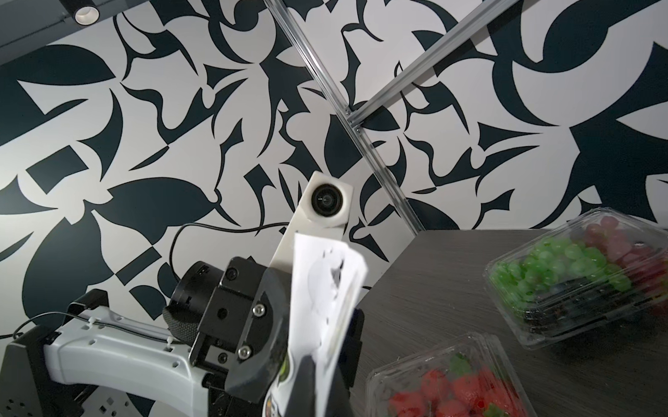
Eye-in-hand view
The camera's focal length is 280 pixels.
Question: Camera distance of the spot at x=464, y=330, in cm?
Answer: 50.5

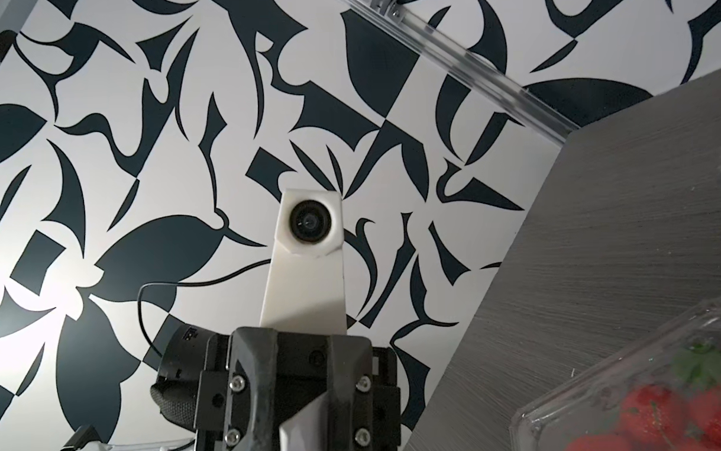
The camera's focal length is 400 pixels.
Question: Camera distance of the spot at x=692, y=87, in cm?
Answer: 57.3

